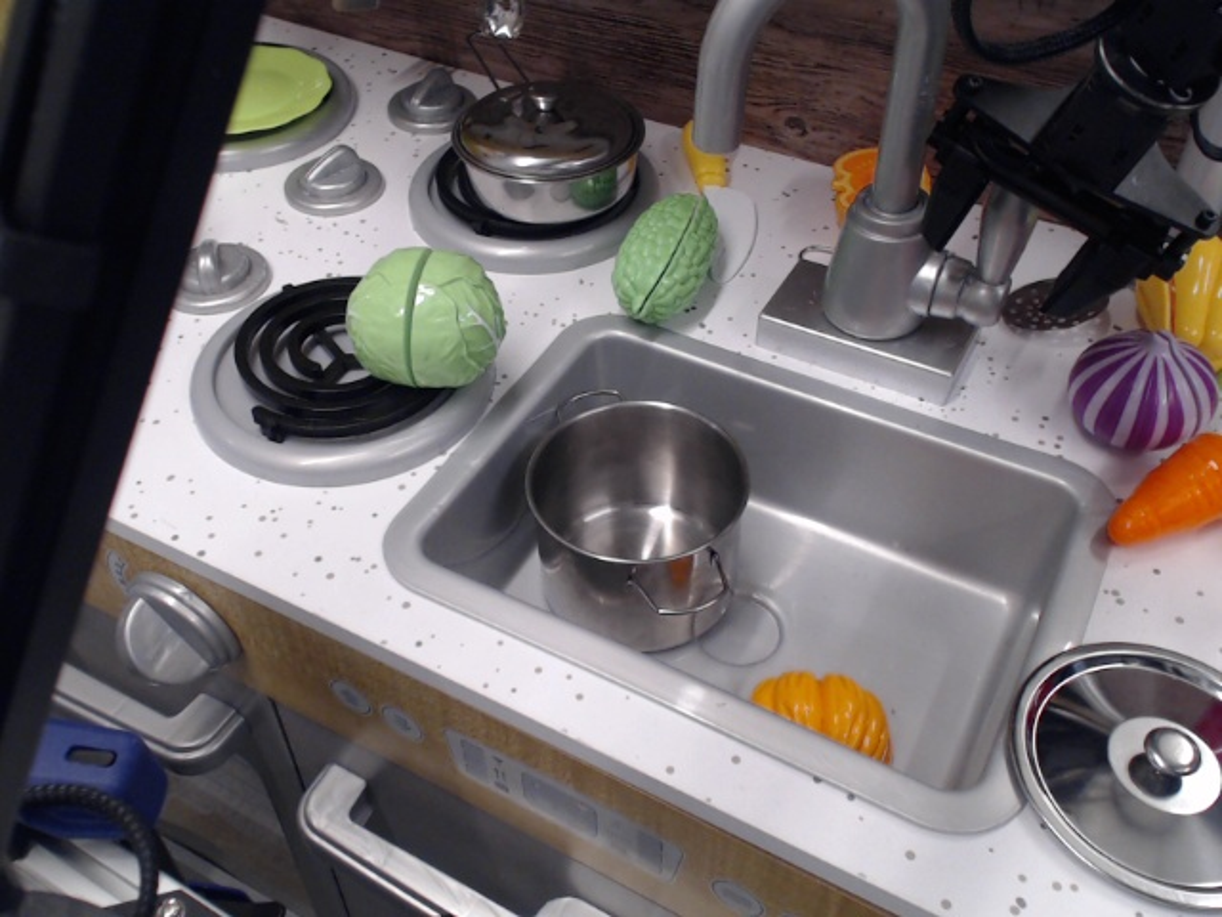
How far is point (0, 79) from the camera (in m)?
0.15
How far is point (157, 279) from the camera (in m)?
0.15
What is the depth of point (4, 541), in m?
0.16
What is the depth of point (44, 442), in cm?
15.8
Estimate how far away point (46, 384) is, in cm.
15.3
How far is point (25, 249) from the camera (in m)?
0.14
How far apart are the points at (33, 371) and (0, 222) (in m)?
0.02
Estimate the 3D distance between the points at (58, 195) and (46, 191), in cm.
0.1
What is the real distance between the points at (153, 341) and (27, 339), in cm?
1.7
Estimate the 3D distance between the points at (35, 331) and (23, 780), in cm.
8.4
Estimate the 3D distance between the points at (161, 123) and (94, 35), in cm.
1.3
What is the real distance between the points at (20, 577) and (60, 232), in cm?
5.4
